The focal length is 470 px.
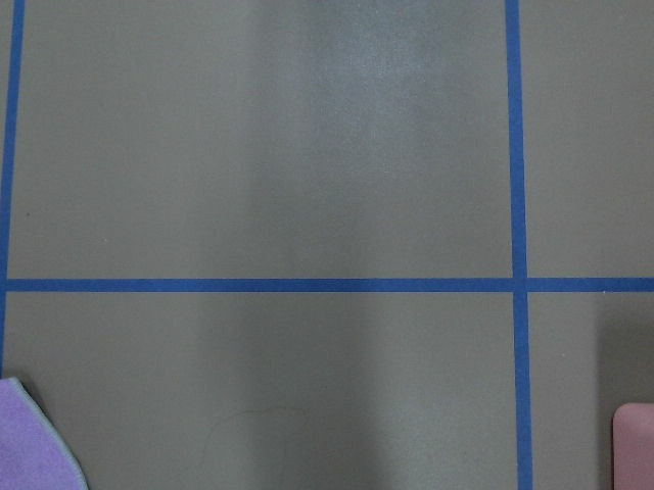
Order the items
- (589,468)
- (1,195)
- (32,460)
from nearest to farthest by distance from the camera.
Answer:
(589,468) → (32,460) → (1,195)

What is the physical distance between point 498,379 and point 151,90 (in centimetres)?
34.1

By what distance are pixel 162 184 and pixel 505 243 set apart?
0.261m

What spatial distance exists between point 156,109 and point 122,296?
149 mm

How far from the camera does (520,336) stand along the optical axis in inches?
13.04

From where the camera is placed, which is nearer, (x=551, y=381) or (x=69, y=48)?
(x=551, y=381)

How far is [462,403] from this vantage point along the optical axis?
1.089 feet

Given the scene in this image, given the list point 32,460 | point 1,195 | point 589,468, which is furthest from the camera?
point 1,195

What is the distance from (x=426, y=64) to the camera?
0.353m

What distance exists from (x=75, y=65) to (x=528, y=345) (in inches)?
16.25

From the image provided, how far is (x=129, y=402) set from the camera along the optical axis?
1.177 feet

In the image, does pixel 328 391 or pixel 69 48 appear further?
pixel 69 48

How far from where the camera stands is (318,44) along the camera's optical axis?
36.3 centimetres

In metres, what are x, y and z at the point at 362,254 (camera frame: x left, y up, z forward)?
(-0.025, -0.008, 0.348)

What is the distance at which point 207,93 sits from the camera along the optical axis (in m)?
0.370

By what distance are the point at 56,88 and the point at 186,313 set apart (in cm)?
21.5

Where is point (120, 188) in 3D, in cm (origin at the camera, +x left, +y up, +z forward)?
(16.4, 4.4, 37.2)

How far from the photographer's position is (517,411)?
32.8 cm

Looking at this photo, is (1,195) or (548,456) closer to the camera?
(548,456)

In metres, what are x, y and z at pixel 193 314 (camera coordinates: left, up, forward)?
(0.102, -0.054, 0.358)

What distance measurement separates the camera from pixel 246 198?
14.20 inches

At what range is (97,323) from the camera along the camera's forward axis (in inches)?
14.42

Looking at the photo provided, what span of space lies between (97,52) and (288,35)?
15.8 cm
